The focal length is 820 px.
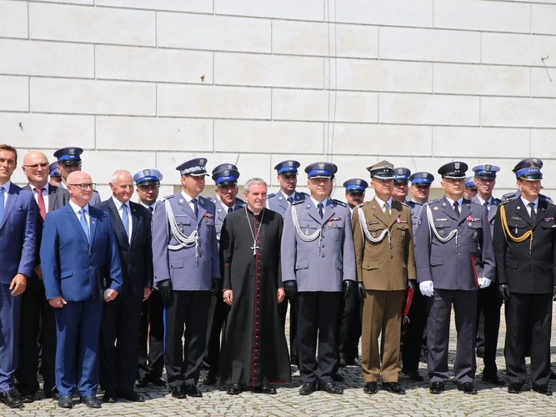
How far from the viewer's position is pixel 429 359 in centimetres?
752

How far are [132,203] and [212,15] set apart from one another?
5.69 m

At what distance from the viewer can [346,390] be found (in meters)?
7.40

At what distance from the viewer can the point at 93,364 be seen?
672 cm

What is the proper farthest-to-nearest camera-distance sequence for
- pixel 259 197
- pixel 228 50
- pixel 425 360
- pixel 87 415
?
pixel 228 50 > pixel 425 360 > pixel 259 197 > pixel 87 415

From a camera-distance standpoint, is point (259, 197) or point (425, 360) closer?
point (259, 197)

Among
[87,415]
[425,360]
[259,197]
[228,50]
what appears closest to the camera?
[87,415]

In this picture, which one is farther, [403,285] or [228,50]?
[228,50]

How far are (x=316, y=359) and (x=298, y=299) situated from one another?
0.80 m

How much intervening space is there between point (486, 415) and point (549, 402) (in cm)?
87

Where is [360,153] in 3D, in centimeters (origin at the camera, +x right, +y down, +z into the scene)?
(128, -85, 1276)

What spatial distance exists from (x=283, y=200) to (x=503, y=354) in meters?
3.01

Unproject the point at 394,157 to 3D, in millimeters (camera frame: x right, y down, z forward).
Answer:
(1827, -803, 12870)

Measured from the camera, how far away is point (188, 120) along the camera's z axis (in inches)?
477

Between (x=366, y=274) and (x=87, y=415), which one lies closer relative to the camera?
(x=87, y=415)

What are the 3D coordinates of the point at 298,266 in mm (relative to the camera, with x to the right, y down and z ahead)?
(179, 520, 7361)

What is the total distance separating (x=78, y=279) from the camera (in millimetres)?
6582

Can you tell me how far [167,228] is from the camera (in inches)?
282

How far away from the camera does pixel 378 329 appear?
7.45 m

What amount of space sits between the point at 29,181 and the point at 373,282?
127 inches

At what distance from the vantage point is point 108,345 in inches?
271

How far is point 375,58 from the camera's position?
12781 mm

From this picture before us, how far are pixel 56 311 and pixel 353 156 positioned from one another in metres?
6.96
